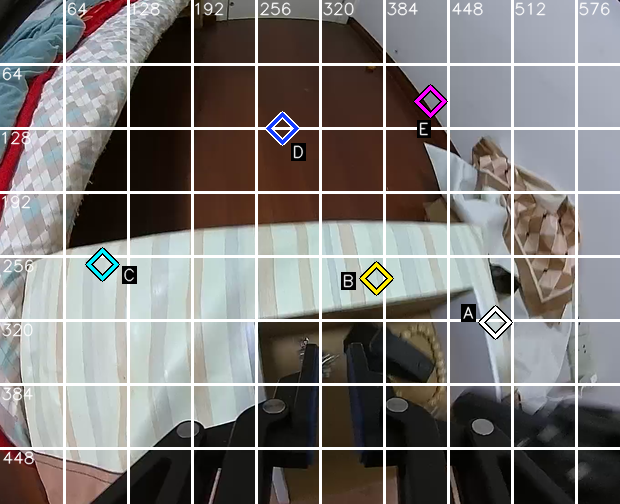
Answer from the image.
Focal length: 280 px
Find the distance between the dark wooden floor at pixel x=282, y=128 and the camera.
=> Roughly 37.1 inches.
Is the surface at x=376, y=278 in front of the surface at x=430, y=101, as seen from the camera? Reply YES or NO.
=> YES
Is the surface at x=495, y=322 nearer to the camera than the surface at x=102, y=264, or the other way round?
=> The surface at x=102, y=264, I think.
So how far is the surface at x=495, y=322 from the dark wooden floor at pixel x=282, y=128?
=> roughly 36.0 inches
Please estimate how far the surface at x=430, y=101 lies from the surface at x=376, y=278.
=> About 46.2 inches.
